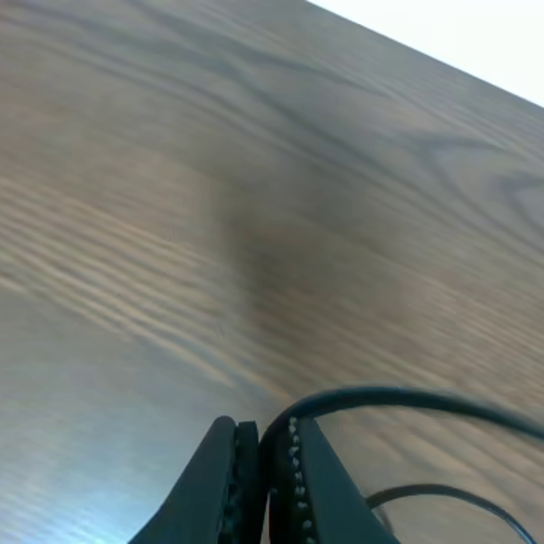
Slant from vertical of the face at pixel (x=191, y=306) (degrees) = 90
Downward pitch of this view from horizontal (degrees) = 72
